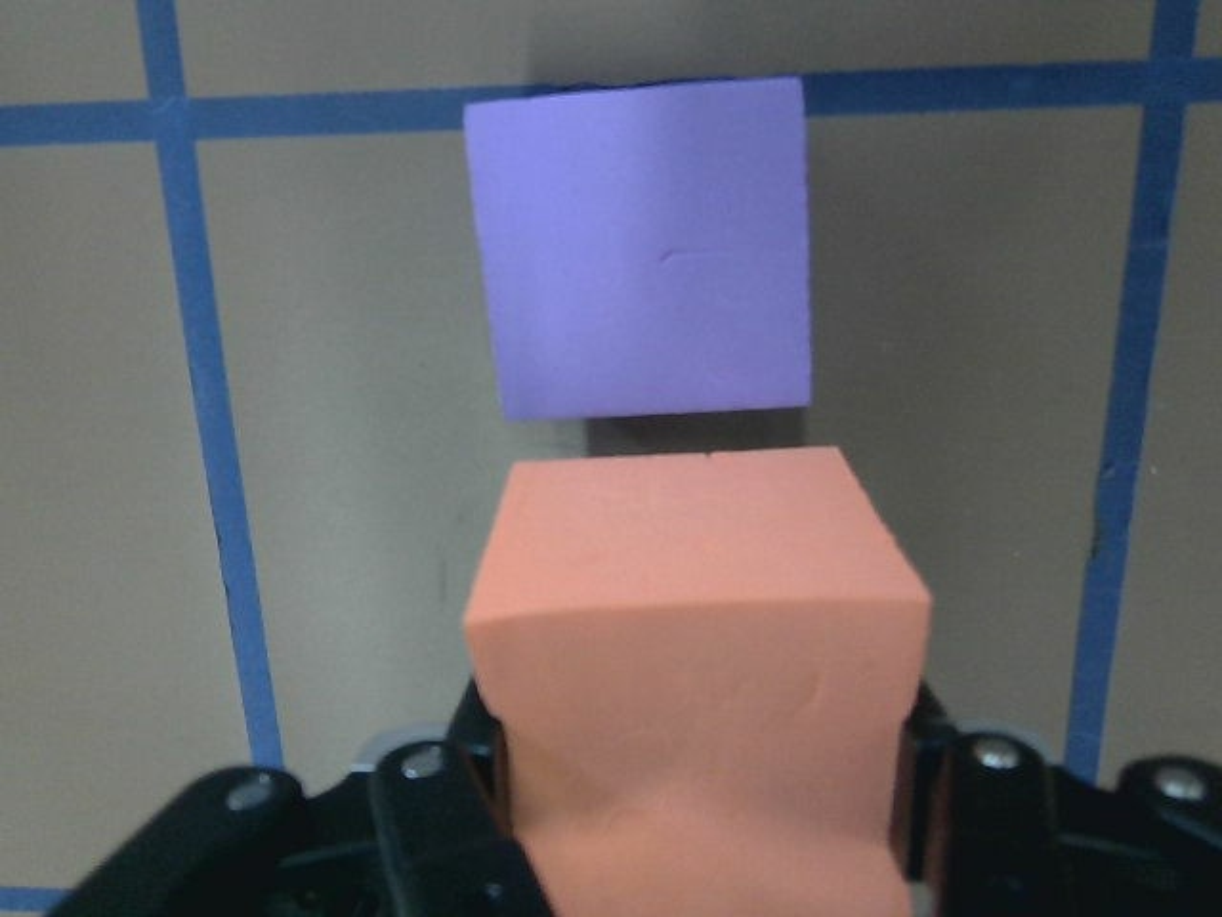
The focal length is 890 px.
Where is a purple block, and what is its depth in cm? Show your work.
Pixel: (650, 251)
Edges: (633, 89), (650, 415)
Size in pixels = sqrt((650 - 633)**2 + (415 - 89)**2) = 326 px
Real size ~ 5.8 cm
Depth = focal length * real size / size in pixels = 890 * 5.8 / 326 = 15.8 cm
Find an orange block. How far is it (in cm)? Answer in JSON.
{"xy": [697, 629], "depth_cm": 12.0}
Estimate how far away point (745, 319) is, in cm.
16.4
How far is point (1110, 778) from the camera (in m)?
0.255
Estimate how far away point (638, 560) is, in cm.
13.1
